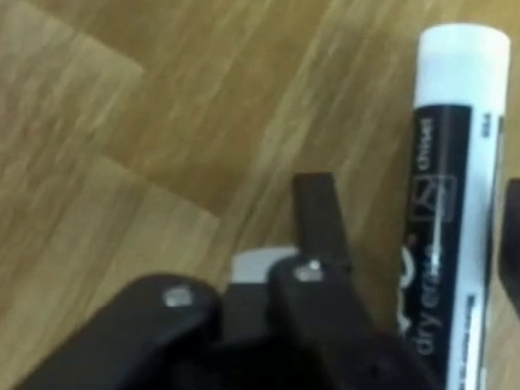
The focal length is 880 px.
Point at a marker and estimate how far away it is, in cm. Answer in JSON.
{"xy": [465, 49], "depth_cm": 17.2}
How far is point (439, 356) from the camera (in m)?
0.159
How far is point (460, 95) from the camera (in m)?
0.170
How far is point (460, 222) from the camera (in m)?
0.164
